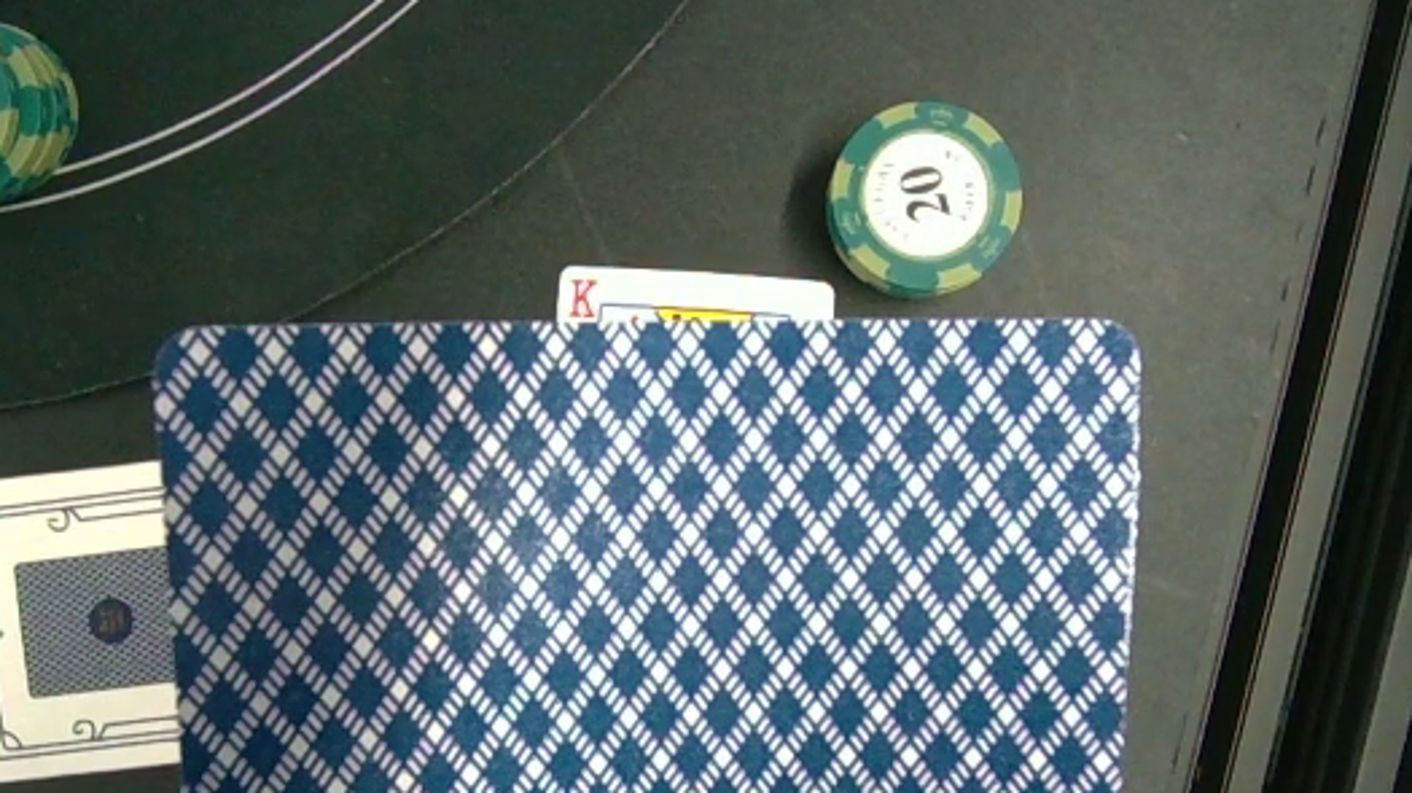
The green chip near column 923, row 208 measures 1.6 inches across.
The nearer to the camera, of the green chip near column 923, row 208 and the blue diamond-backed playing card near column 654, row 678, is the blue diamond-backed playing card.
